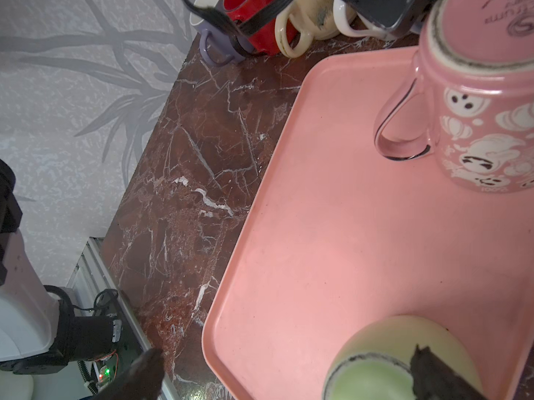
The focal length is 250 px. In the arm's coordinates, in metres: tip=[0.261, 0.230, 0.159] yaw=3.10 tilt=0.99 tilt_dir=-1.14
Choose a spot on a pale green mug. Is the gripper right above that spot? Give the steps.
Pale green mug: pixel (372, 393)
Going straight down, the gripper lands at: (334, 348)
Error right in the picture ≈ 0.019 m
Error up in the picture ≈ -0.016 m
Picture right, in the arm's axes = (cos(yaw), sin(yaw)) = (cos(3.10), sin(3.10)) = (-0.999, 0.042)
Picture up, in the arm's axes = (-sin(yaw), cos(yaw)) = (-0.042, -0.999)
Move = error right · picture right + error up · picture up = 0.019 · (-0.999, 0.042) + (-0.016) · (-0.042, -0.999) = (-0.018, 0.017) m
Target = tip + move = (0.261, 0.230) + (-0.018, 0.017) = (0.243, 0.247) m
Distance to move = √((-0.018)² + 0.017²) = 0.025 m
Lined up (within 0.02 m)? 0.025 ≥ 0.02, so no
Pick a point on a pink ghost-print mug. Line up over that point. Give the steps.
Pink ghost-print mug: pixel (514, 109)
Going straight down, the gripper lands at: (334, 348)
Error right in the picture ≈ 0.096 m
Error up in the picture ≈ 0.093 m
Picture right, in the arm's axes = (cos(yaw), sin(yaw)) = (cos(3.10), sin(3.10)) = (-0.999, 0.042)
Picture up, in the arm's axes = (-sin(yaw), cos(yaw)) = (-0.042, -0.999)
Move = error right · picture right + error up · picture up = 0.096 · (-0.999, 0.042) + 0.093 · (-0.042, -0.999) = (-0.100, -0.089) m
Target = tip + move = (0.261, 0.230) + (-0.100, -0.089) = (0.161, 0.141) m
Distance to move = √((-0.100)² + (-0.089)²) = 0.134 m
Lined up to begin with (within 0.02 m)? 0.134 ≥ 0.02, so no
